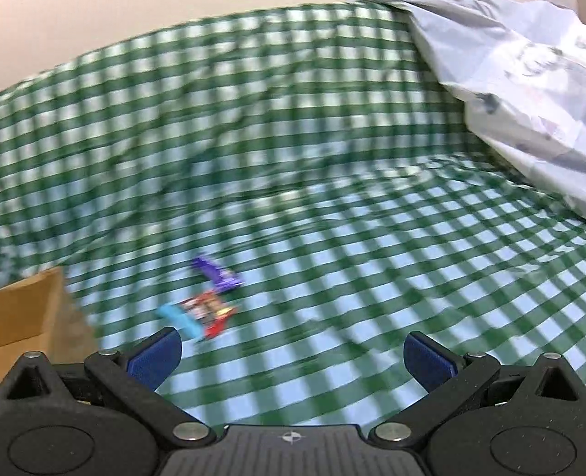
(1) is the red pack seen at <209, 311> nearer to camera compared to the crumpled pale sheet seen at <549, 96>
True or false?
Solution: true
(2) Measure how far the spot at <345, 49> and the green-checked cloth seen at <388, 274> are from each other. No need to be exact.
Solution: about 54 centimeters
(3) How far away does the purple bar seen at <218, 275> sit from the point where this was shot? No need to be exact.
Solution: about 53 centimeters
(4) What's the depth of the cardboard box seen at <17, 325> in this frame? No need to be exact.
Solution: about 41 centimeters
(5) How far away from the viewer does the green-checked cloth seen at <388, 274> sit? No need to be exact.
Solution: about 51 centimeters
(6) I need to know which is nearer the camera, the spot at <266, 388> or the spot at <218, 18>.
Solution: the spot at <266, 388>
